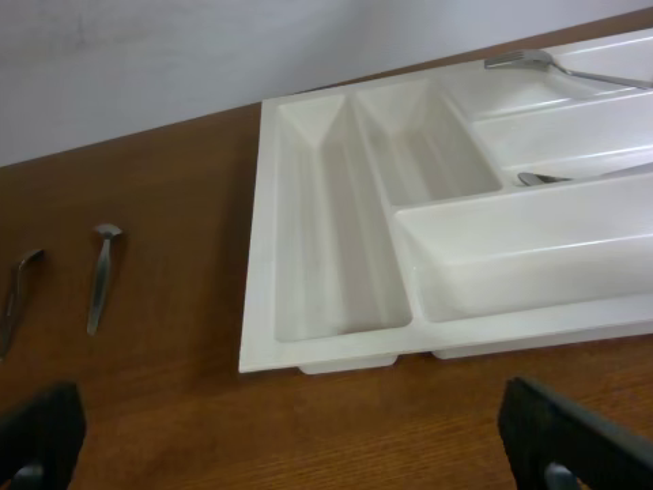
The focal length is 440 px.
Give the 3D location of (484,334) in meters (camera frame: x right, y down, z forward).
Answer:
(0.075, 0.043, 0.216)

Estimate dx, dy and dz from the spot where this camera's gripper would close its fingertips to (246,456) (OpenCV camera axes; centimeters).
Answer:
(-3.6, 8.0, 14.0)

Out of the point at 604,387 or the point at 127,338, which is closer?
the point at 604,387

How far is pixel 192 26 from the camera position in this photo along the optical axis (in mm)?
511

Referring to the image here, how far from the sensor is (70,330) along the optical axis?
12.59 inches

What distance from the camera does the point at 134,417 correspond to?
260 mm

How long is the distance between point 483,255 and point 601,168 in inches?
5.92

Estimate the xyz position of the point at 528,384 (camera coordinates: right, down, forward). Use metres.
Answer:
(0.040, 0.027, 0.089)

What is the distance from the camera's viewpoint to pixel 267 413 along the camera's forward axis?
0.25 meters

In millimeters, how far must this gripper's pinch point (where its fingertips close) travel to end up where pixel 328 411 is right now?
165

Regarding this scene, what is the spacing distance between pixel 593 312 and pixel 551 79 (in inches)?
12.42

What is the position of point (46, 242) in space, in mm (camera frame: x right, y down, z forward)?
(-272, -2, 409)

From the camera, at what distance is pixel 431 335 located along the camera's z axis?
219 mm

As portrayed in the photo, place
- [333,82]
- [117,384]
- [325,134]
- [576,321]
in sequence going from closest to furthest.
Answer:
1. [576,321]
2. [117,384]
3. [325,134]
4. [333,82]

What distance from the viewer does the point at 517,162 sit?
39.3cm

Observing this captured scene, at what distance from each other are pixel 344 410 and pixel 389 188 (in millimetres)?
209

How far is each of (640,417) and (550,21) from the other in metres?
0.56

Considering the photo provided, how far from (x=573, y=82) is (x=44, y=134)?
0.61 meters

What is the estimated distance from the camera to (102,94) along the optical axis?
531 millimetres

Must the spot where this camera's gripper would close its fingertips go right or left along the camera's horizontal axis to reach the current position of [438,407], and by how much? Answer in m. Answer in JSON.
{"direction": "right", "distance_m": 0.068}

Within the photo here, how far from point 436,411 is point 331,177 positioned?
9.52 inches

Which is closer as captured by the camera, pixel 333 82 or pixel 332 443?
pixel 332 443

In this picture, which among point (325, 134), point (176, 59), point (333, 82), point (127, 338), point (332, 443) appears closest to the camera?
point (332, 443)

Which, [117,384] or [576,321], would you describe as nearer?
[576,321]

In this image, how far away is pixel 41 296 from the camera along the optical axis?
1.158ft

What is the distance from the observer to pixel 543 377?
0.814 feet

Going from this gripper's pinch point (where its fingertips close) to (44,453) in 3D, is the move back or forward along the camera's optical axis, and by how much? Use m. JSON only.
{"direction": "back", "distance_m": 0.017}
